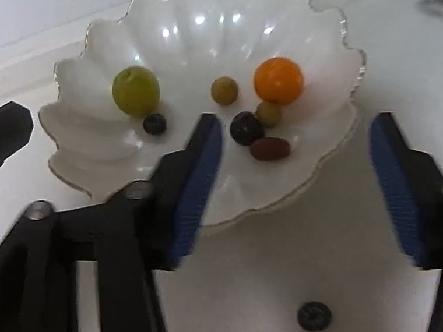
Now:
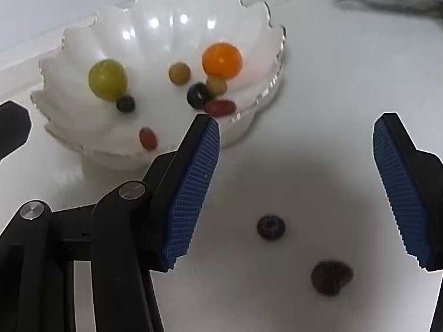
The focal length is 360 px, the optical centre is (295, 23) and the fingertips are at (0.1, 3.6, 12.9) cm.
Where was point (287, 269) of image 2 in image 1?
out of view
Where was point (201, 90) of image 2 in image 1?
[248, 121]
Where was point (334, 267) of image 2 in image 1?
out of view
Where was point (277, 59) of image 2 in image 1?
[351, 99]
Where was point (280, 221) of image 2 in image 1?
[326, 311]
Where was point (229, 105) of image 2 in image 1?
[283, 146]
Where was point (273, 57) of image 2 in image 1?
[346, 94]
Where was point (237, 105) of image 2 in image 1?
[292, 147]
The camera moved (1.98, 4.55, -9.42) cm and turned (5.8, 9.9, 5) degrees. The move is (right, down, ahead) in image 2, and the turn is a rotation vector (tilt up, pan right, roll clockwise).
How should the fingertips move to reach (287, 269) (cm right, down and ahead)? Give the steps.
Same point in image 1: out of view, so can't triangulate
Depth ≈ 22.5 cm
Right of the camera ≈ -0.7 cm
Down from the camera ≈ 18.6 cm
Offset = (right, down, depth) - fingertips = (-0.7, 18.6, 22.5) - (0.1, 3.6, 12.9) = (-0.8, 15.0, 9.6) cm
Is that point where the fingertips would close? no
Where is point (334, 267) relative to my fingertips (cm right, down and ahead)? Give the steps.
Same point in image 1: out of view, so can't triangulate
Depth ≈ 20.7 cm
Right of the camera ≈ 2.7 cm
Down from the camera ≈ 16.9 cm
Offset = (right, down, depth) - fingertips = (2.7, 16.9, 20.7) - (0.1, 3.6, 12.9) = (2.6, 13.3, 7.8) cm
Is that point where the fingertips would close? no
